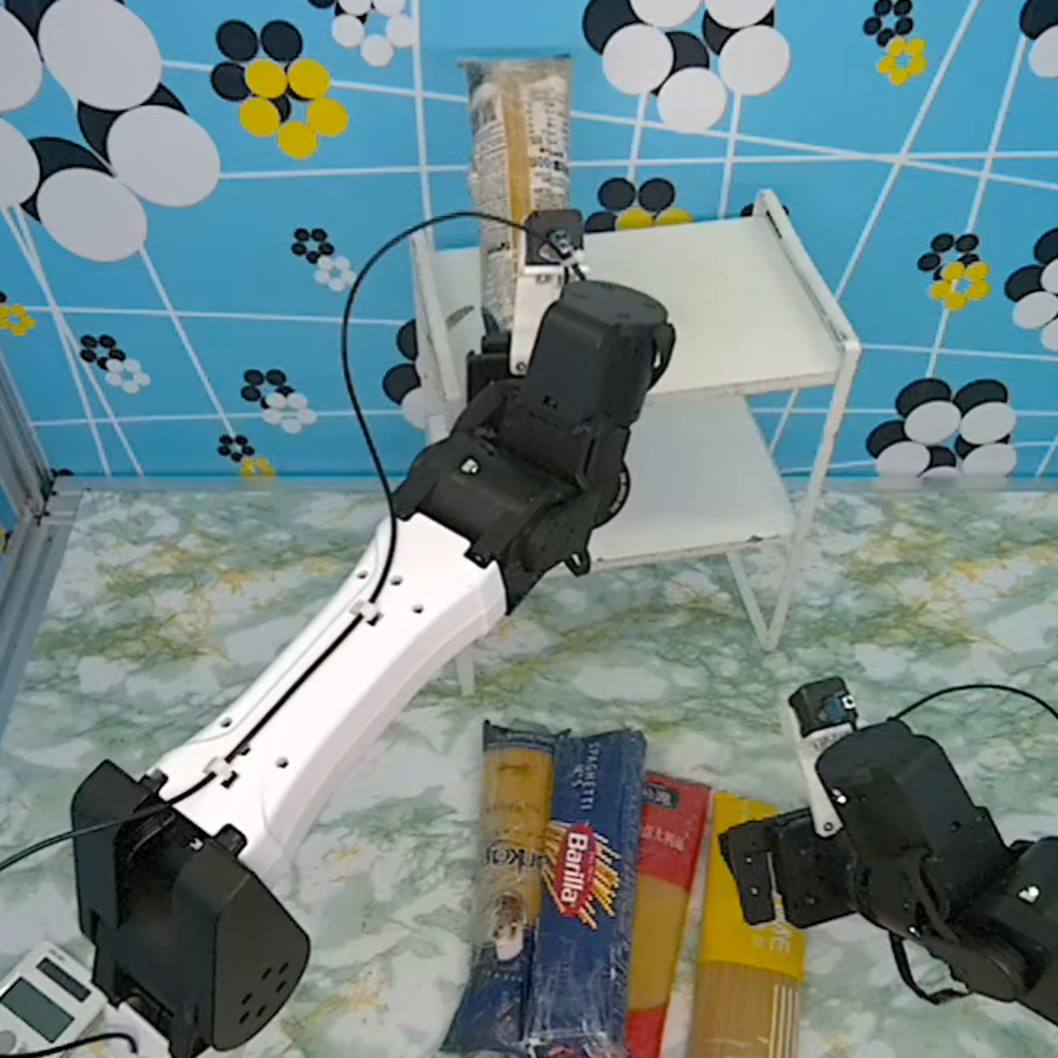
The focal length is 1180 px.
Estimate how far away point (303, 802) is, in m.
0.520
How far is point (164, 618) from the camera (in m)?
1.129
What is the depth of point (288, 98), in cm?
95.5
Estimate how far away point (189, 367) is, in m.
1.155
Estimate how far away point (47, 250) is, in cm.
105.0
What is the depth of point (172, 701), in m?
1.063
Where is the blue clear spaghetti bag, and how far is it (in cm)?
(493, 1015), 84.9 cm
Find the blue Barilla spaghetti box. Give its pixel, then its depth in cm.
(597, 785), 95.1 cm
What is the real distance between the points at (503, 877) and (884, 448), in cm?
63.2
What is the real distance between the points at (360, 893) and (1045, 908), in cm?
54.2
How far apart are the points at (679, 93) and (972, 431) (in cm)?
49.0
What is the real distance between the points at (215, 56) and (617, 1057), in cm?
80.8
